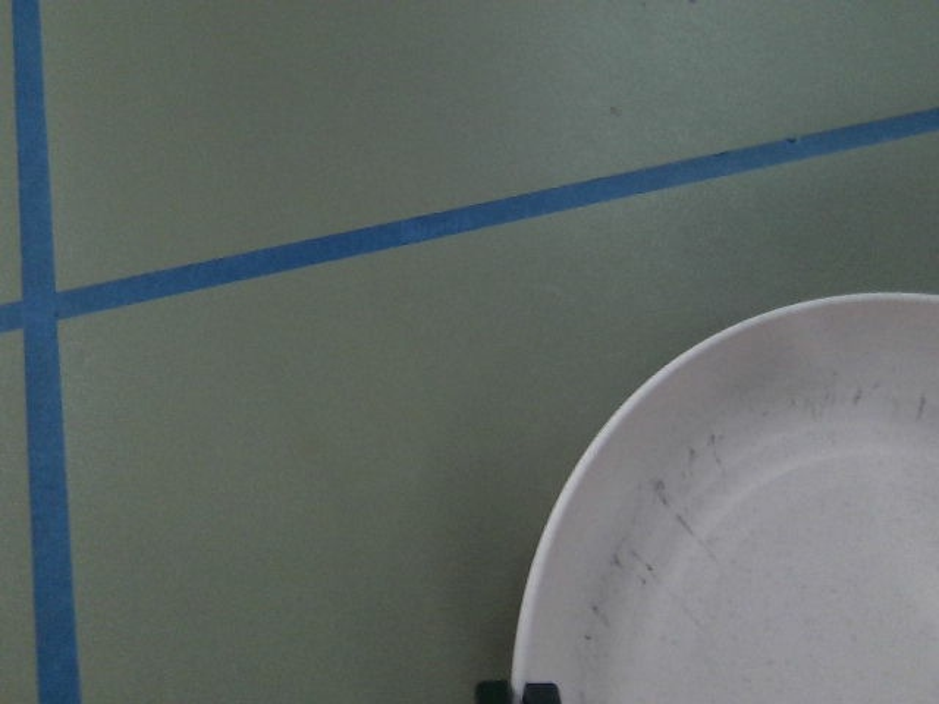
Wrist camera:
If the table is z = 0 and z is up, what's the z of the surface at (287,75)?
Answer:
Roughly 0.0 centimetres.
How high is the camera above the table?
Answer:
Roughly 19.7 centimetres.
